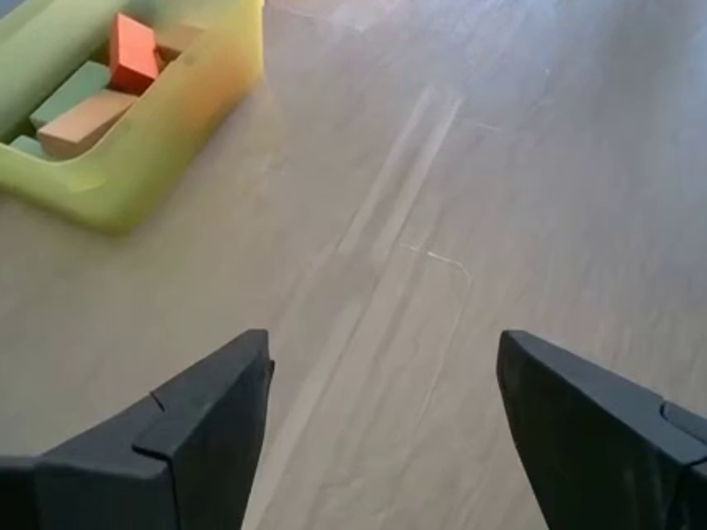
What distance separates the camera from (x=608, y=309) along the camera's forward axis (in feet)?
0.880

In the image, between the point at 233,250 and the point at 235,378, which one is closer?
the point at 235,378

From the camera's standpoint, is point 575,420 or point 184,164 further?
point 184,164

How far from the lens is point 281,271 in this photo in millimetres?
283

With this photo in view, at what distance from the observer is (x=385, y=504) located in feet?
0.724

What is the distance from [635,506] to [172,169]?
0.971 feet

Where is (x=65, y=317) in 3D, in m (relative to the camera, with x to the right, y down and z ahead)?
(-0.151, 0.028, 0.270)

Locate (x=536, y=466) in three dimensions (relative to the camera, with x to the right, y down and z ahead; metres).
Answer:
(0.030, 0.034, 0.091)

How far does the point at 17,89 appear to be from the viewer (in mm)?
320

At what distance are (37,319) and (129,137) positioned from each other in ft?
0.351

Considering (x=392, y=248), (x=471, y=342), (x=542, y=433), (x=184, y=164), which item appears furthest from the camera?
(x=184, y=164)

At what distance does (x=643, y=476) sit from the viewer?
0.065 metres

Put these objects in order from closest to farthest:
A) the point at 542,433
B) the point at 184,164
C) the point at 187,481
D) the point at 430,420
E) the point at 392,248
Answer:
the point at 187,481
the point at 542,433
the point at 430,420
the point at 392,248
the point at 184,164

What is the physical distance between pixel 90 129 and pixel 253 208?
0.108m

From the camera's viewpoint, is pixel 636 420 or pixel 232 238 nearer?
pixel 636 420

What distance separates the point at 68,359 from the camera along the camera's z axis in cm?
25.7

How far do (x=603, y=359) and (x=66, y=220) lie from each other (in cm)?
29.8

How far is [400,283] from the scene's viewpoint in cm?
27.8

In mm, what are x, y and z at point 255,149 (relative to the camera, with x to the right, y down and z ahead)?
(-62, -72, 332)

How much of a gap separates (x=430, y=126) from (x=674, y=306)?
0.169 m

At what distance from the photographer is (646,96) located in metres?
0.350

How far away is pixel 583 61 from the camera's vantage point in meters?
0.370

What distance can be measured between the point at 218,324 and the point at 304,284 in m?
0.048
